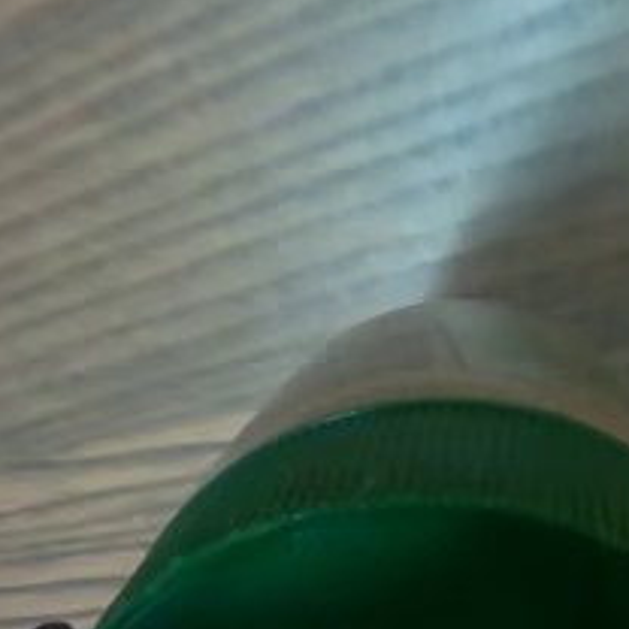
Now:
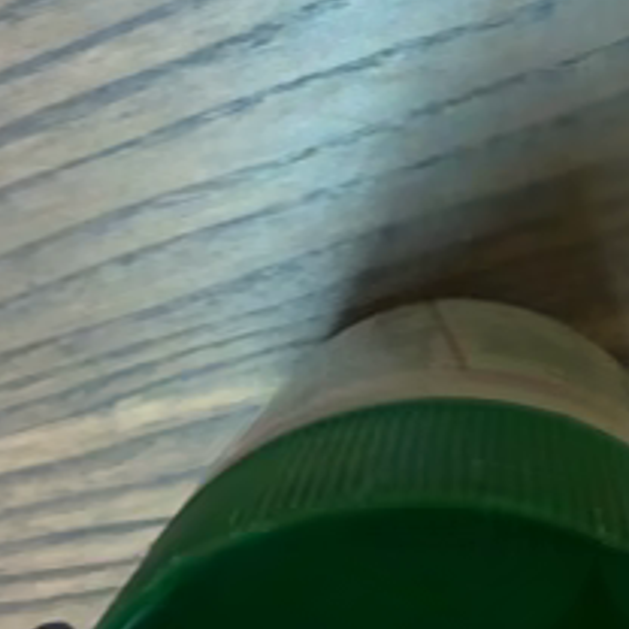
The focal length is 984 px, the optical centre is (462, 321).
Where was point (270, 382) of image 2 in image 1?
hidden
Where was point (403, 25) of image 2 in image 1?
[557, 131]
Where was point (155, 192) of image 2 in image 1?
[376, 240]
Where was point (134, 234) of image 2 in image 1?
[359, 269]
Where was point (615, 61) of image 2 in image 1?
out of view
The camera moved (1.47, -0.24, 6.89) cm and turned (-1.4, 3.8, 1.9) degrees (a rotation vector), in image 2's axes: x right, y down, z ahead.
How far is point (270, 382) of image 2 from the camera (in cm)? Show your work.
Match in image 1: hidden, so can't triangulate
Estimated depth ≈ 17.3 cm
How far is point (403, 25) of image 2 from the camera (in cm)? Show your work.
Match in image 1: (557, 131)
Lens distortion: small
Without the rotation = (557, 131) rotated by (1.4, -3.8, -1.9) degrees = (485, 105)
Shift in x = 485 - 403 = 82 px
Pixels from centre = 485 - 462 = 23 px
Depth = (focal length · move right - pixels from centre · move ahead) / shift = (984 · 1.47 - 23 · 6.89) / 82 = (1446.48 - 158.47) / 82 = 1288.01 / 82 = 15.7 cm
